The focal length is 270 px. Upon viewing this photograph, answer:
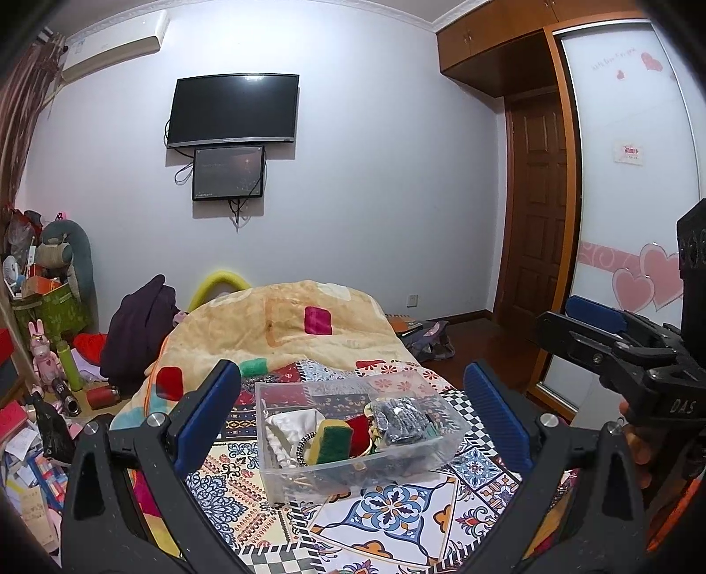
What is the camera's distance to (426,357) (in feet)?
5.160

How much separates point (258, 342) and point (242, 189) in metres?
0.946

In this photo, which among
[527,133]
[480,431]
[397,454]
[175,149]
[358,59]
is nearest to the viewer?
[397,454]

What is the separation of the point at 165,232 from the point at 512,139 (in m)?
2.685

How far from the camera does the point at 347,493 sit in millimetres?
258

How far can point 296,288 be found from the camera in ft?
2.840

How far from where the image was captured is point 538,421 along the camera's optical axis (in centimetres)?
6.1

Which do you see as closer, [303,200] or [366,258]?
[303,200]

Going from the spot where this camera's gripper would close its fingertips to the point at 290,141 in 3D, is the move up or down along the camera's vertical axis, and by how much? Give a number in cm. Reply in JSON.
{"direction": "up", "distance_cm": 82.1}

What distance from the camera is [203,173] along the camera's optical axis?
118.8 centimetres

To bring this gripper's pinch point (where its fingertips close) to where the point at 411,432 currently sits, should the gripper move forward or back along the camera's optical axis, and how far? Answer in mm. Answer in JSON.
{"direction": "forward", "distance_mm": 146}

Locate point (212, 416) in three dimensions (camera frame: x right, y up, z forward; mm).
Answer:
(-52, -48, 82)

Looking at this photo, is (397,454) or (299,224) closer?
(397,454)

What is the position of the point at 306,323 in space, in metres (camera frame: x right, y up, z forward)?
(-0.138, -0.113, 0.781)

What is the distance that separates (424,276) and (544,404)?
1.230m

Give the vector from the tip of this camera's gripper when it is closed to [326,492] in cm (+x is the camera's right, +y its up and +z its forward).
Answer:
(-3.1, -20.7, 11.6)

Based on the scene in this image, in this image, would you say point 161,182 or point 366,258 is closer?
point 161,182

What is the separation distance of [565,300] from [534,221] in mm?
979

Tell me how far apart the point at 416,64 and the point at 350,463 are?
225.6 centimetres

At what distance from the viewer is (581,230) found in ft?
3.051

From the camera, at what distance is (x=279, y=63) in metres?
1.193

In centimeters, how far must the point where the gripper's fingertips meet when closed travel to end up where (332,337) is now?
65.2

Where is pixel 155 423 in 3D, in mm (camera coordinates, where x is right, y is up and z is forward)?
(-62, -44, 60)

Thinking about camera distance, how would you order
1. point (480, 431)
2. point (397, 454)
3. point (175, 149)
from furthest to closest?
1. point (175, 149)
2. point (480, 431)
3. point (397, 454)

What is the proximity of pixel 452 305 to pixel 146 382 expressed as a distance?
6.996ft

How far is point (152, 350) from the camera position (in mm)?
609

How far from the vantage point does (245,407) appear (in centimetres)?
40.3
